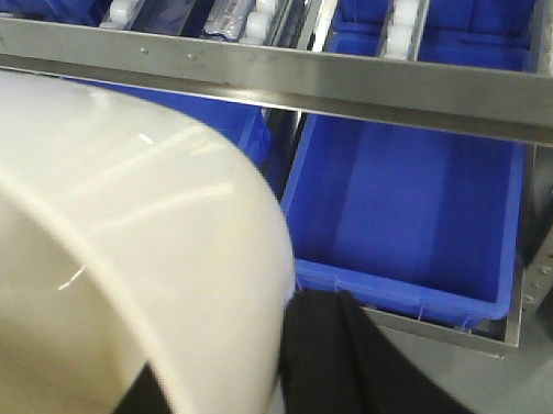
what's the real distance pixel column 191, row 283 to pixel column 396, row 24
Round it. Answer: Roughly 0.50 m.
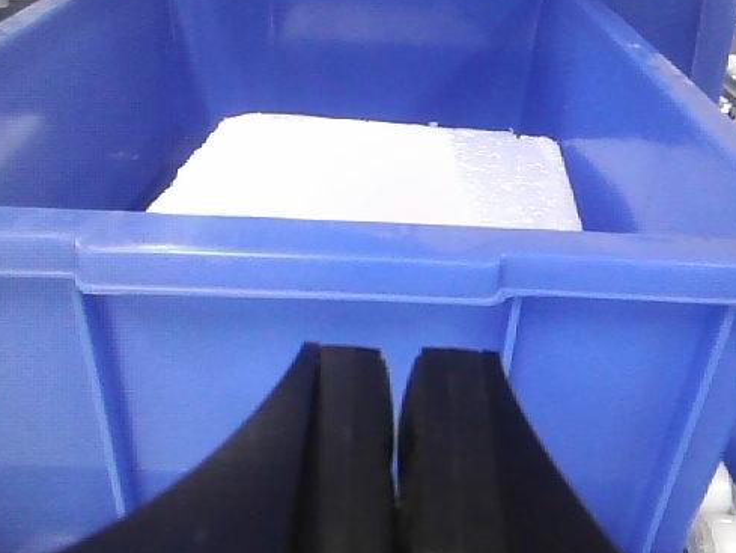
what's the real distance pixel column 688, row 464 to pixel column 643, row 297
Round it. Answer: Roughly 0.10 m.
